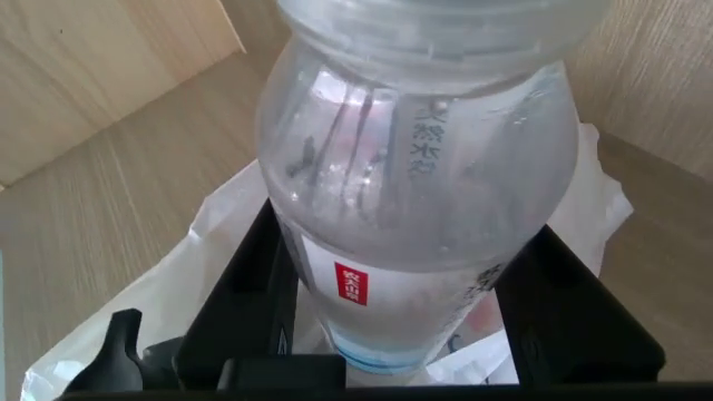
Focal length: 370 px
the point at (245, 182) depth (from camera): 26.9 centimetres.
the bag near (223, 223) distance to camera: 26.4 centimetres.
the point at (203, 26)/the point at (81, 250) farther from lens: The point at (203, 26).
measured distance the point at (192, 367) to the point at (26, 86): 45.9 centimetres.
